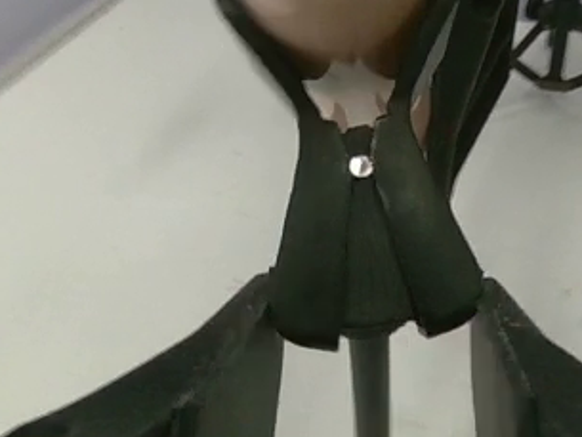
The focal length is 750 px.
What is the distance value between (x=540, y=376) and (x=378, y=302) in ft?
0.134

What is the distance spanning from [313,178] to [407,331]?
0.351 metres

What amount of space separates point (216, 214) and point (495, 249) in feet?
0.674

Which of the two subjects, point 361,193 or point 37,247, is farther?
point 37,247

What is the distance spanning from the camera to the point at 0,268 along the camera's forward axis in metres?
0.553

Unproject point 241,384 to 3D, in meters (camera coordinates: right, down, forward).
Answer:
(-0.006, 0.022, 0.102)

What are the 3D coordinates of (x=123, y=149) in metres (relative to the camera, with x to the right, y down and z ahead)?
(-0.133, -0.056, 0.632)

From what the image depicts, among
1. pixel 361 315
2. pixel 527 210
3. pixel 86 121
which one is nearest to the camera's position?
pixel 361 315

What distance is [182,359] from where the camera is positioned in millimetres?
105

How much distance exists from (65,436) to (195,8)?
749 mm

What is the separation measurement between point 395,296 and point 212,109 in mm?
548

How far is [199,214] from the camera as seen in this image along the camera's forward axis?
56.9 cm

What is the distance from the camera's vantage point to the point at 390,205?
130 mm

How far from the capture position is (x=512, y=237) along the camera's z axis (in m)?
0.515

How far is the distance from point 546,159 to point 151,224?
1.000 ft

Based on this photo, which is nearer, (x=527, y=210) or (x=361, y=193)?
(x=361, y=193)

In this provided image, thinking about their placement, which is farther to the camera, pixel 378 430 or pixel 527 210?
pixel 527 210

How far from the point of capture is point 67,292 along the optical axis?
529mm

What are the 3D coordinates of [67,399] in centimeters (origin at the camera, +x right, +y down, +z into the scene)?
(-13.0, 10.7, 47.0)

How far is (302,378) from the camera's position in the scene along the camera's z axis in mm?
458

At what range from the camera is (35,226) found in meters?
0.579

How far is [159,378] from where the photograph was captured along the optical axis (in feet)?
0.320

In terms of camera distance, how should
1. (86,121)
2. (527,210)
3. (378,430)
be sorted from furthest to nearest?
(86,121)
(527,210)
(378,430)
